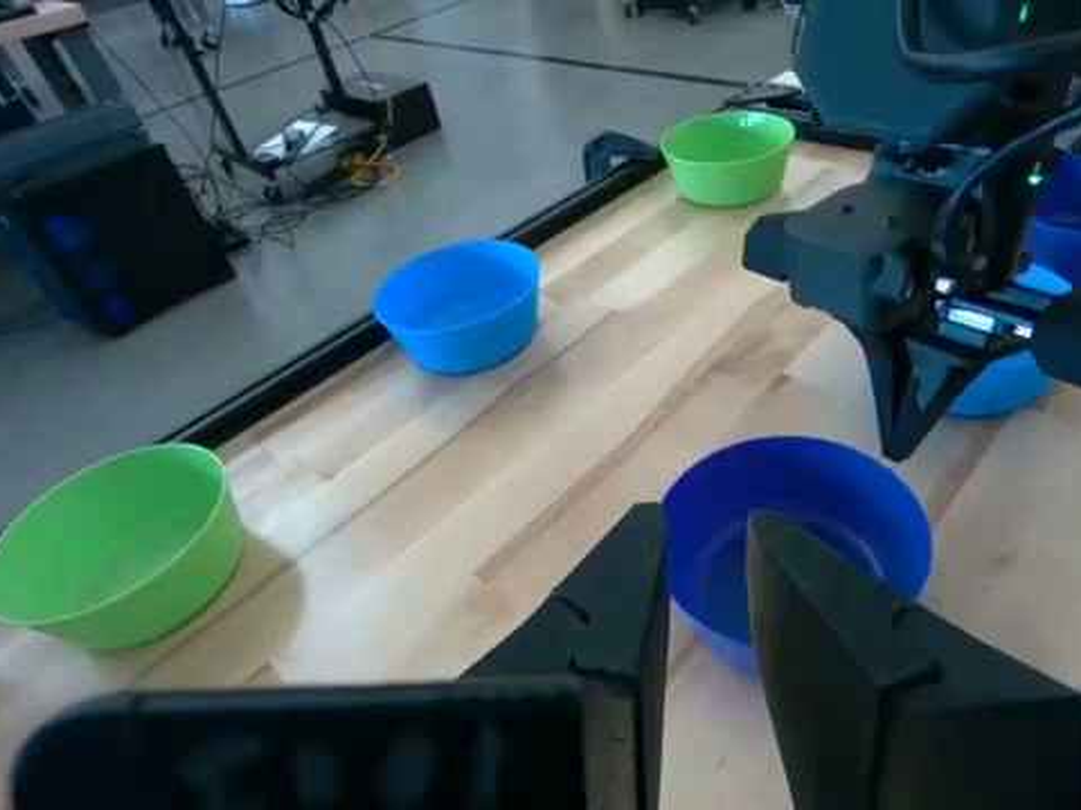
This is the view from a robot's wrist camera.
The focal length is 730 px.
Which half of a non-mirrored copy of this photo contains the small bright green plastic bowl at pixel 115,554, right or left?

left

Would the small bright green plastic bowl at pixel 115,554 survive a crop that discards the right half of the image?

yes

